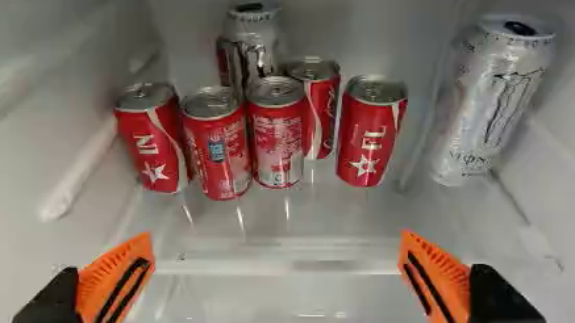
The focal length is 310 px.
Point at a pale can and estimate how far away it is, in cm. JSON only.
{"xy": [490, 100], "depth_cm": 25.5}
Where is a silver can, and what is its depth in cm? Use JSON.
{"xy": [251, 29], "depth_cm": 28.6}
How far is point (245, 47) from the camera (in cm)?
29.6
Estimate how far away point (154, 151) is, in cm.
29.1
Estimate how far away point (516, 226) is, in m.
0.288
